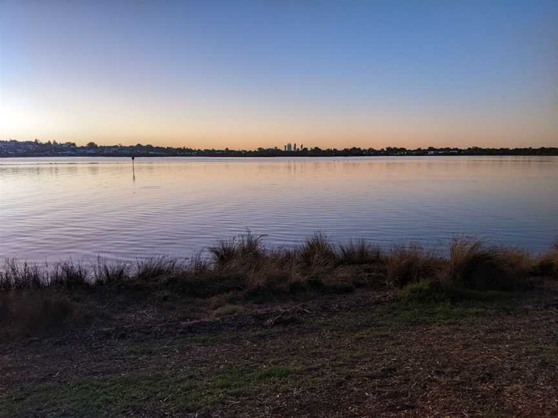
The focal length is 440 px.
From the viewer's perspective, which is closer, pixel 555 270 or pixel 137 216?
pixel 555 270

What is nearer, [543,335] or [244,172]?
[543,335]

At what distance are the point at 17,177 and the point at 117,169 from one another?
74.9 ft

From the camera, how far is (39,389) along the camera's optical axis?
5059 mm

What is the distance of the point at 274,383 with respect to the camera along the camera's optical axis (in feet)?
16.6

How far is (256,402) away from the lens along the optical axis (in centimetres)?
462

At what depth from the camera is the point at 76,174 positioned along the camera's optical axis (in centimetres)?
6375

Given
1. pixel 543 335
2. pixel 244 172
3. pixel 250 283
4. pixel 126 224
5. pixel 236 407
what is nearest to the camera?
pixel 236 407

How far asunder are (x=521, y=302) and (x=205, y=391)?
6738 millimetres

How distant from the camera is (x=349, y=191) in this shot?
36.2 meters

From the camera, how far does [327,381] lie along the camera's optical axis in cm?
506

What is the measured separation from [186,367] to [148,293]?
174 inches

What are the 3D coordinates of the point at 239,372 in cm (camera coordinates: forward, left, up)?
(546, 49, -203)

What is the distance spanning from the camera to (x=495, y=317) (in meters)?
7.61

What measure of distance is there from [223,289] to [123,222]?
13.5m

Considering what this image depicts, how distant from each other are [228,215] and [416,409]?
20.2 metres

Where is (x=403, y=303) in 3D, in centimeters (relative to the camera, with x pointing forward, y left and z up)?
(855, -243, -184)

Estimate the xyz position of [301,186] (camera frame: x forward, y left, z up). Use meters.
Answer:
(42.09, -2.20, 2.13)

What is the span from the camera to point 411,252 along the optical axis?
1148 cm

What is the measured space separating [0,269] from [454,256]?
12038mm

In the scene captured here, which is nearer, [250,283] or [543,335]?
[543,335]

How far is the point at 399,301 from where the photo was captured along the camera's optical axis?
344 inches

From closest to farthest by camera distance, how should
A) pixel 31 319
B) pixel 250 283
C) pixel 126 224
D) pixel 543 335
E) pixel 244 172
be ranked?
pixel 543 335, pixel 31 319, pixel 250 283, pixel 126 224, pixel 244 172
